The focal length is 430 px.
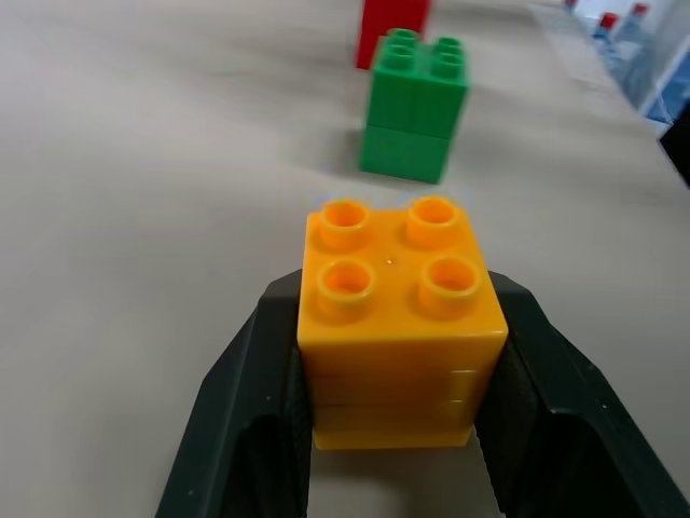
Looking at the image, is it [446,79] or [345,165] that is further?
[345,165]

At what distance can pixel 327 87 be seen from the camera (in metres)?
0.198

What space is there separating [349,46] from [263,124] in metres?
0.096

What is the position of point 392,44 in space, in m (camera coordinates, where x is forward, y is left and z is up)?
(0.145, -0.016, 0.074)

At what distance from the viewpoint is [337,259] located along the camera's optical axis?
7.6cm

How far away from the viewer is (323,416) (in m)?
0.077

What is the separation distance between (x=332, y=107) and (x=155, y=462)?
15.3 centimetres

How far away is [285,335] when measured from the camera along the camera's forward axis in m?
0.069

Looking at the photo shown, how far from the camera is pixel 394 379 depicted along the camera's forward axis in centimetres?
7.0

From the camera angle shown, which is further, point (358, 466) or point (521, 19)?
point (521, 19)

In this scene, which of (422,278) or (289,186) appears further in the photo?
(289,186)

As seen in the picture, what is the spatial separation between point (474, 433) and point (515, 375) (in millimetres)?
30

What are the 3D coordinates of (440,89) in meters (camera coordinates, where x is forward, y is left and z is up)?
(0.131, -0.029, 0.053)

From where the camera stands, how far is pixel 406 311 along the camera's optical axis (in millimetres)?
67

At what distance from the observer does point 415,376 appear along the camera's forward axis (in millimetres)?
69

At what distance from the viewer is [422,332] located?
64mm

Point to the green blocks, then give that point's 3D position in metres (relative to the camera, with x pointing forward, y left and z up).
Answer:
[415,103], at (0.135, -0.022, 0.050)

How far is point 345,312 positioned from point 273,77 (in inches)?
6.59
